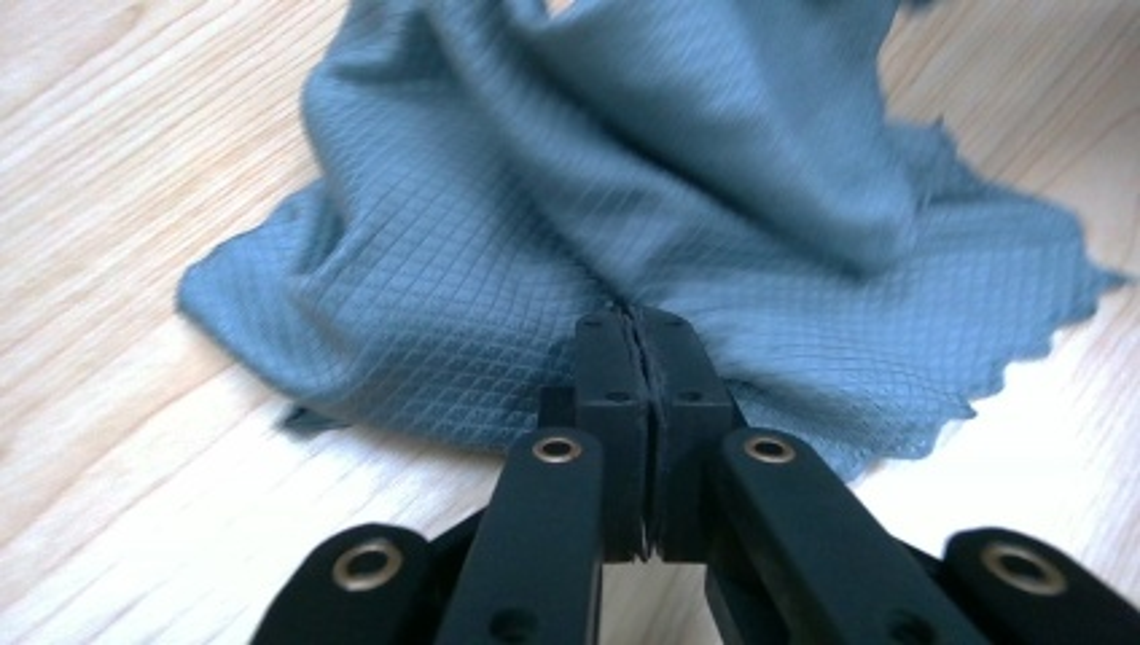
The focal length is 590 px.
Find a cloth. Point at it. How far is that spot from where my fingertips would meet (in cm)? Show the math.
Where the fingertips would meet: pixel (620, 361), depth ≈ 11.4 cm
Cloth: pixel (606, 173), depth ≈ 11.1 cm
Forward = object depth − fingertip depth = 11.1 − 11.4 = -0.3 cm
Right of the fingertips ≈ -0.3 cm
Down from the fingertips ≈ -3.6 cm
Total distance = √(forward² + right² + down²) = √((-0.3)² + (-0.3)² + (-3.6)²) = 3.6 cm
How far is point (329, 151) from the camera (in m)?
0.100
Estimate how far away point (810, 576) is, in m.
0.052
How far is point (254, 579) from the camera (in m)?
0.101
